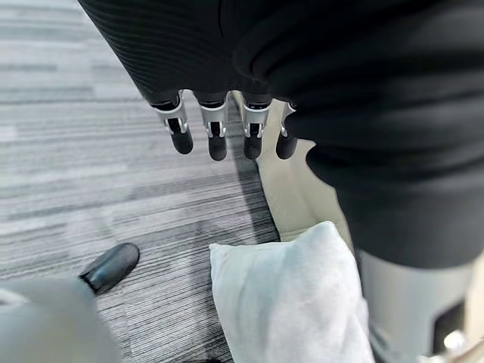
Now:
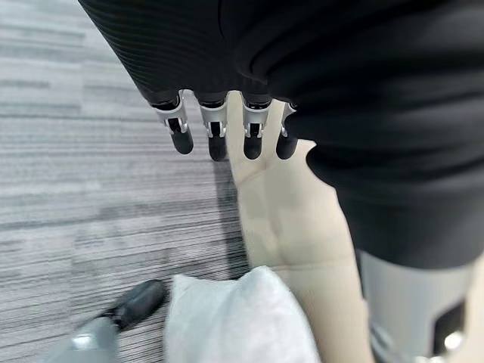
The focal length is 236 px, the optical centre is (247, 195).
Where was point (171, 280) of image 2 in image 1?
[207, 248]
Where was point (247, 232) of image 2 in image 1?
[271, 202]
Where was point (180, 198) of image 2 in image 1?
[203, 174]
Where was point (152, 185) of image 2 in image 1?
[176, 164]
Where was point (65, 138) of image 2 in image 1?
[84, 121]
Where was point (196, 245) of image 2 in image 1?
[225, 216]
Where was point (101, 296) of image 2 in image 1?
[148, 268]
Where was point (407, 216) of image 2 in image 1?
on the gripper
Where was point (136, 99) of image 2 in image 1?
hidden
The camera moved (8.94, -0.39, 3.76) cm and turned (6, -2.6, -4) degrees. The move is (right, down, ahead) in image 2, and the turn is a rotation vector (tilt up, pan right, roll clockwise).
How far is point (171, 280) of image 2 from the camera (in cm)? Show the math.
Match in image 1: (207, 248)
Lens distortion: small
Corrected for the turn = (207, 248) rotated by (-6, 2.6, 4) degrees = (212, 272)
Disparity in x = 212 - 171 = 41 px
Pixels from centre = 212 - 247 = -35 px
Depth = (focal length * move right - pixels from centre * move ahead) / disparity = (236 * 8.94 - (-35) * 3.76) / 41 = (2109.84 - (-131.6)) / 41 = 2241.44 / 41 = 54.7 cm
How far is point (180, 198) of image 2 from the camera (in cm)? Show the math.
Match in image 1: (203, 174)
Lens distortion: small
Corrected for the turn = (203, 174) rotated by (-6, 2.6, 4) degrees = (215, 196)
Disparity in x = 215 - 180 = 35 px
Pixels from centre = 215 - 247 = -32 px
Depth = (focal length * move right - pixels from centre * move ahead) / disparity = (236 * 8.94 - (-32) * 3.76) / 35 = (2109.84 - (-120.32)) / 35 = 2230.16 / 35 = 63.7 cm
